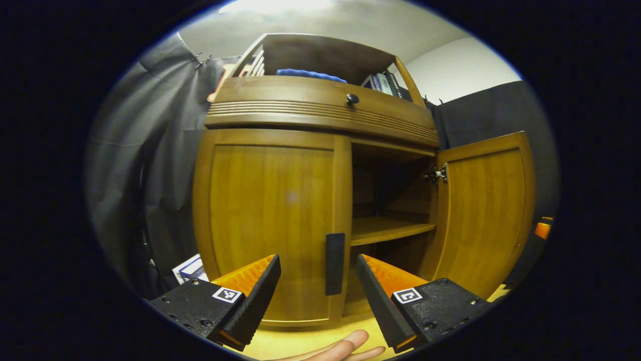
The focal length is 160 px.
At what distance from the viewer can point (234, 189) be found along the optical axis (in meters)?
0.227

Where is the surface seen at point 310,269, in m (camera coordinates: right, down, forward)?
(-0.010, 0.166, 0.242)

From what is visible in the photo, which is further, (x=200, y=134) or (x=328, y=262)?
(x=200, y=134)

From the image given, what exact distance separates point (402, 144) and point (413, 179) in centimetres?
18.7

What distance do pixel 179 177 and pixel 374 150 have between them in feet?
2.251

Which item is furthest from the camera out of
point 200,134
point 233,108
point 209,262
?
point 200,134

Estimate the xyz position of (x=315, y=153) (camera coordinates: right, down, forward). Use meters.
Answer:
(-0.001, -0.054, 0.259)

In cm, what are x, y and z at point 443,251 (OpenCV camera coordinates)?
(31.9, 19.5, 28.0)

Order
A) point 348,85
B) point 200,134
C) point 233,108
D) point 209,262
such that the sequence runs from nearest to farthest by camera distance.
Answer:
point 209,262 < point 233,108 < point 348,85 < point 200,134

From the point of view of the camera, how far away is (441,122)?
89.4cm

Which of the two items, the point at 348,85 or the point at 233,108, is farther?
the point at 348,85

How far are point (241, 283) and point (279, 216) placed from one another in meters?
0.156

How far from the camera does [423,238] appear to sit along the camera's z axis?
0.370 meters

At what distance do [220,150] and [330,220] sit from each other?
0.219 metres

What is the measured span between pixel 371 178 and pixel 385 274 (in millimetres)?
590

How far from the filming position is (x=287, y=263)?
0.236 metres

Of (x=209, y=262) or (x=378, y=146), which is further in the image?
(x=378, y=146)

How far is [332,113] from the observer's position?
0.891 feet

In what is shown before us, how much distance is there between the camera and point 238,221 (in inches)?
8.83

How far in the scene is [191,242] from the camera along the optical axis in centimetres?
49.0

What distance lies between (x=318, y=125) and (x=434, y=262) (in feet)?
1.544

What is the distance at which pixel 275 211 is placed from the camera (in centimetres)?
23.9

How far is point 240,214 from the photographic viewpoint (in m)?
0.226
